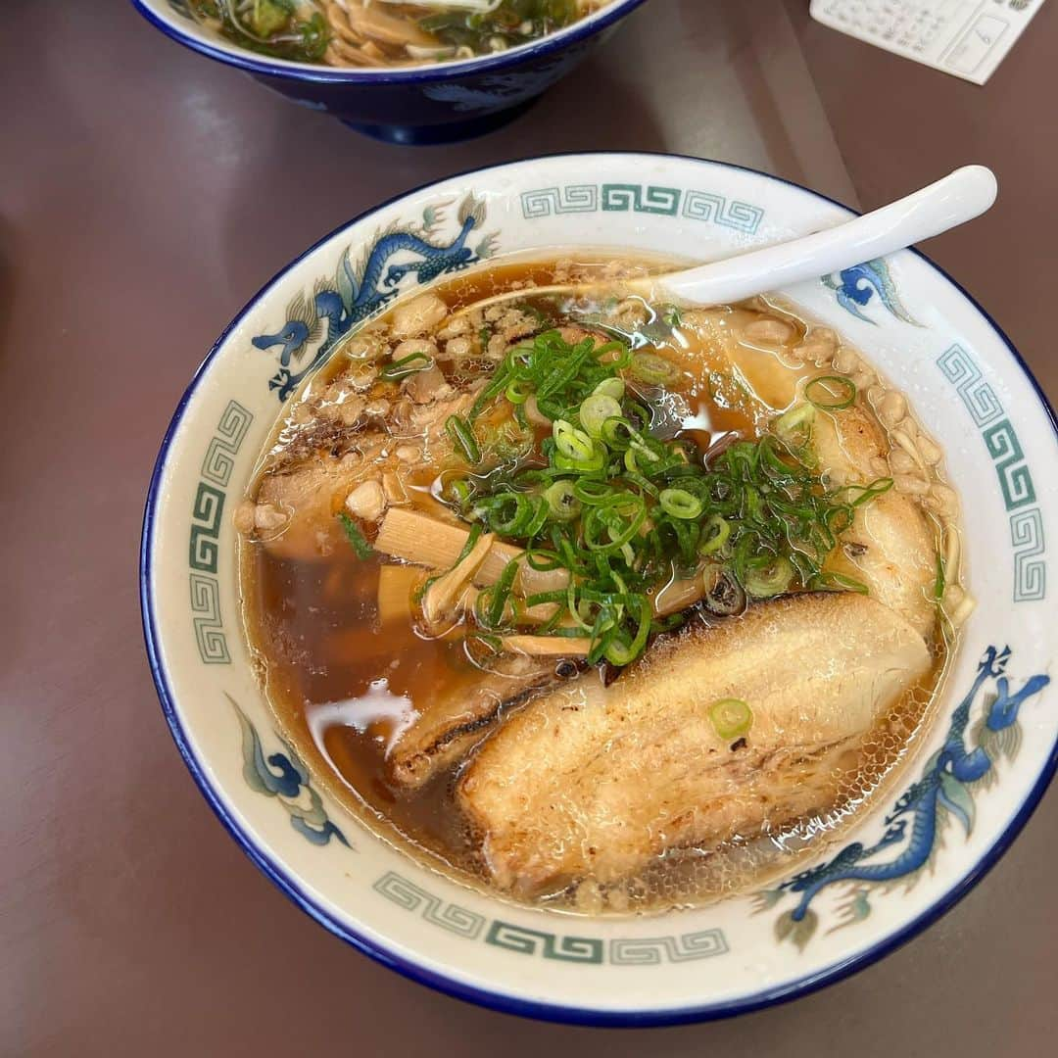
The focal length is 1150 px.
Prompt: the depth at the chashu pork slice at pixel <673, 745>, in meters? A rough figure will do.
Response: Close to 0.25m.

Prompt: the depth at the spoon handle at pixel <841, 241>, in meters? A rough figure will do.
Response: Close to 0.27m.

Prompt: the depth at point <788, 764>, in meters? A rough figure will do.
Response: Close to 0.25m.

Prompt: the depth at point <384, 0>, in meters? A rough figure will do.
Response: Close to 0.33m.

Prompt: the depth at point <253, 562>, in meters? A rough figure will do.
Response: Close to 0.27m.

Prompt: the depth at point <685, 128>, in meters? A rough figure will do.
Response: Close to 0.35m.

